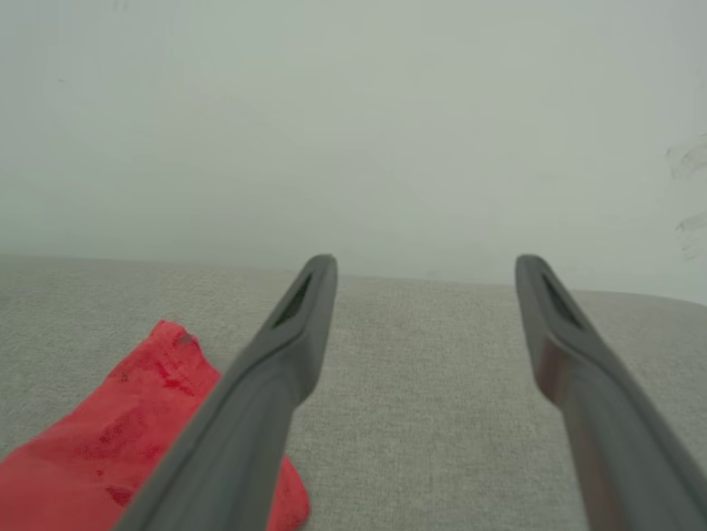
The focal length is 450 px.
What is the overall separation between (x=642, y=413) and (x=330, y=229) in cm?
58.8

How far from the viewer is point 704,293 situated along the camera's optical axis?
576mm

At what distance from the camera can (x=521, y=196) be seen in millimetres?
567

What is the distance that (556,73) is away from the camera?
493mm

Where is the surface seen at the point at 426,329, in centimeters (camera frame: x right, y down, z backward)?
(6.0, 5.2, -36.1)

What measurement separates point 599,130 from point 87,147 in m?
0.686

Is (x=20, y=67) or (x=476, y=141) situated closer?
(x=476, y=141)

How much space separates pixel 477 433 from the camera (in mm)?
264

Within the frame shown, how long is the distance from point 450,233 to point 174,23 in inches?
17.15

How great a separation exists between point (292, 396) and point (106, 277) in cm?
43.4

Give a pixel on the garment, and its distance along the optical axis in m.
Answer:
(95, 467), 0.224 m

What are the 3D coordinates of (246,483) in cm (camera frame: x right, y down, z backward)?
(-1.6, 3.2, -7.0)

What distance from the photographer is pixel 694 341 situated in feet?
1.132

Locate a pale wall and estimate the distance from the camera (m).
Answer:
(422, 57), 0.516 m

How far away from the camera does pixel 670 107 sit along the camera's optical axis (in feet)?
1.579

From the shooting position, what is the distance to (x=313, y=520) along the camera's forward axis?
22.3 centimetres

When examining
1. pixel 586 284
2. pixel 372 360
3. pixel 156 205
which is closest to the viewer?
pixel 372 360

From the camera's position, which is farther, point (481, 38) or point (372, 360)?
point (481, 38)

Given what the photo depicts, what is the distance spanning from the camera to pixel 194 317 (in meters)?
0.380
